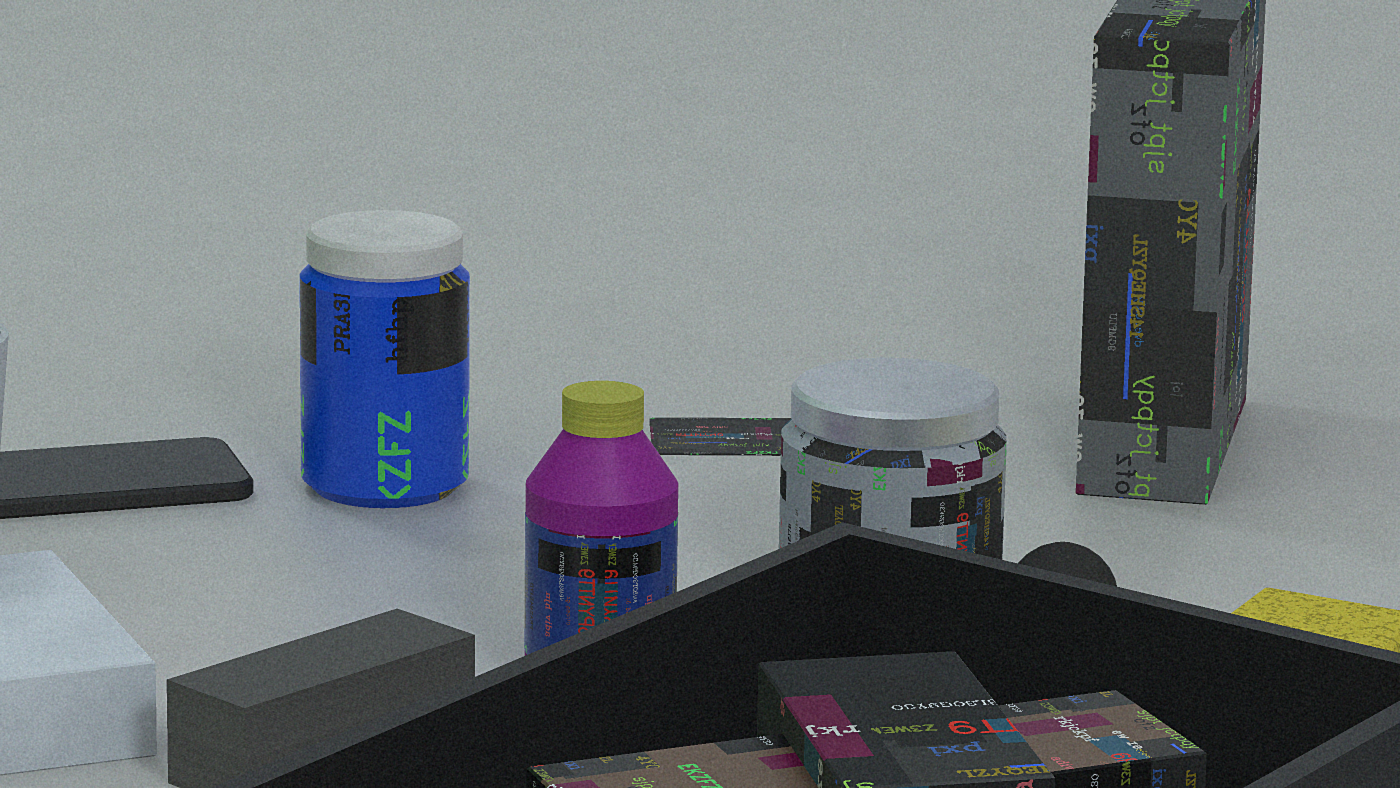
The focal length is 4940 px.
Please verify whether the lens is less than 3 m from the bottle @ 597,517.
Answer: Yep.
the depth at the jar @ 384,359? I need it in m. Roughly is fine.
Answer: 2.0 m.
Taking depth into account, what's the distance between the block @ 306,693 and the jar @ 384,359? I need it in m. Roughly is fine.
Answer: 0.3 m.
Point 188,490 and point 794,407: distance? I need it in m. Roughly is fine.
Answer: 0.3 m.
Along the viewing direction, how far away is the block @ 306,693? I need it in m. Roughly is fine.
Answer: 1.7 m.
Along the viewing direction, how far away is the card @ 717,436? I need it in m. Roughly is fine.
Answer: 2.1 m.
